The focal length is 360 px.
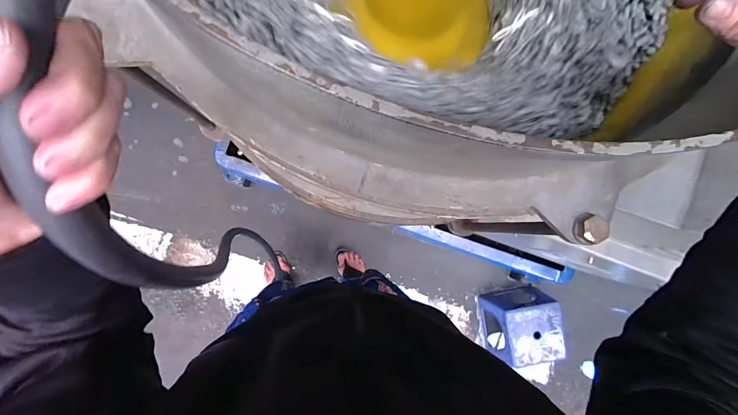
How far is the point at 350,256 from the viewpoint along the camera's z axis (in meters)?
1.422

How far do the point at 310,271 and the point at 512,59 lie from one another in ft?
3.655

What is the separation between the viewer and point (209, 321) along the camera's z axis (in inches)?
53.22

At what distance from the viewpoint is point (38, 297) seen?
0.212 m

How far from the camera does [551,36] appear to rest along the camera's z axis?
1.628 ft

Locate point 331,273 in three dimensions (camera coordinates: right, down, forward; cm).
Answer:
(-15.2, 26.9, 144.1)

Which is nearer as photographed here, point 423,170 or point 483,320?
point 423,170

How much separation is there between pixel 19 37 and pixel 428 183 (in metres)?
0.265

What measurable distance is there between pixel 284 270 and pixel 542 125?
3.735 feet

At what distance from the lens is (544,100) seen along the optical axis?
1.526ft

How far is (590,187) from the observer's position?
0.330 m

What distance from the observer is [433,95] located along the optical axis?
46.4 cm

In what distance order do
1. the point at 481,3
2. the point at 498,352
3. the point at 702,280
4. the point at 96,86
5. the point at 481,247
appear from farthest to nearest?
the point at 498,352
the point at 481,247
the point at 481,3
the point at 702,280
the point at 96,86

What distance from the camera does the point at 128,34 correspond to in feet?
0.967

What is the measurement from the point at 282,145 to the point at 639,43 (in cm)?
49.6

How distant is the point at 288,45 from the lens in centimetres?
40.8

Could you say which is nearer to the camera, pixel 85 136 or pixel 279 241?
pixel 85 136

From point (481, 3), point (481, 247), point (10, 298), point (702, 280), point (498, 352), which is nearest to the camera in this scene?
point (10, 298)

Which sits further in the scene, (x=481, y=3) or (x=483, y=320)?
(x=483, y=320)

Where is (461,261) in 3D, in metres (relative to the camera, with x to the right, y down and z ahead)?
(0.385, 0.223, 1.476)

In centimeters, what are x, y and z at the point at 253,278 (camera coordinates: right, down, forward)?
(-46.4, 28.4, 142.4)

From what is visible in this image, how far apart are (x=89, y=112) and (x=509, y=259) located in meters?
1.210

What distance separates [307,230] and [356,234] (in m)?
0.203
